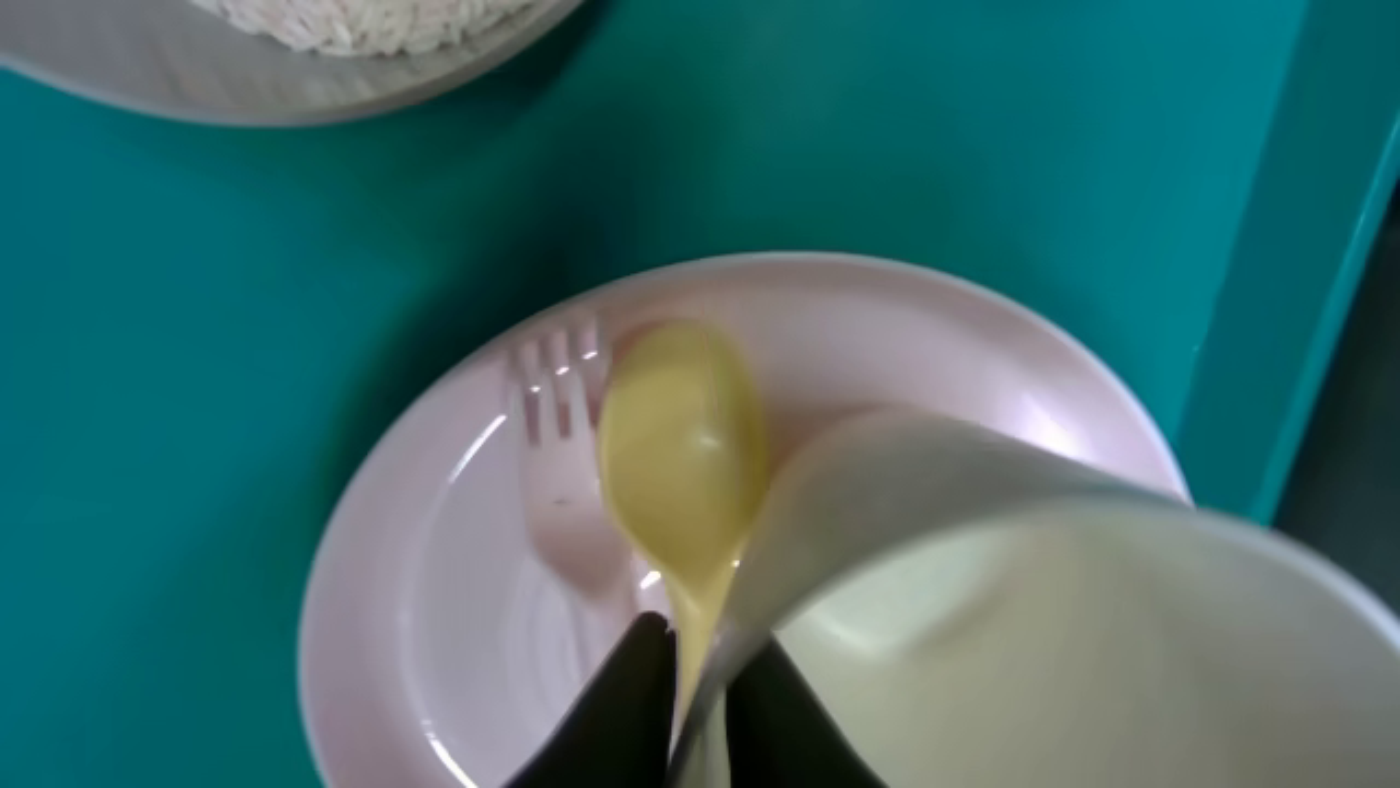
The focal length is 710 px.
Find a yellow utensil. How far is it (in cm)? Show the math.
Location: (683, 441)
Edge pixels: (615, 518), (753, 518)
Apparent span = 753 − 615 = 138 px
Real span ≈ 2.7 cm
Depth = focal length × real span ÷ apparent span = 710 × 2.7 ÷ 138 = 13.9 cm
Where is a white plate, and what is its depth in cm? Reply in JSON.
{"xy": [445, 677], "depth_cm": 15.7}
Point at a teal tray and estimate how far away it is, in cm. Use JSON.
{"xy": [1121, 156], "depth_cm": 13.5}
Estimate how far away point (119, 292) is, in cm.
13.3
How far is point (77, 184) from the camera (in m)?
0.126
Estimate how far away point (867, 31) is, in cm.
12.5
